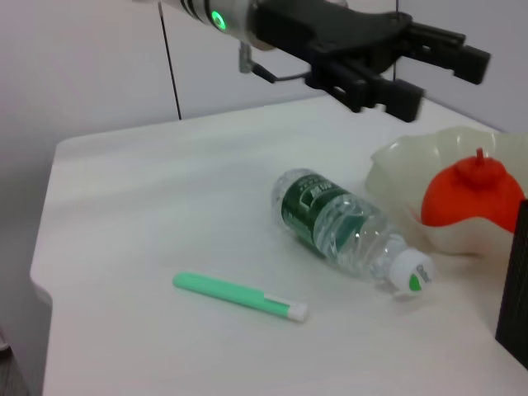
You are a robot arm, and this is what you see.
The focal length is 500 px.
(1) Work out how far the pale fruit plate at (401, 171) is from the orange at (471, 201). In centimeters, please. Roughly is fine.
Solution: Just about 10 cm.
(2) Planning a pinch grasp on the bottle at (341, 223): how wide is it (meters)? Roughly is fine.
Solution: That'd be about 0.06 m.
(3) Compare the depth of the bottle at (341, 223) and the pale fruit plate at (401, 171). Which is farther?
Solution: The pale fruit plate sits farther back.
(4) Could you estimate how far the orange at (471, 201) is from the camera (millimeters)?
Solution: 431 mm, roughly.
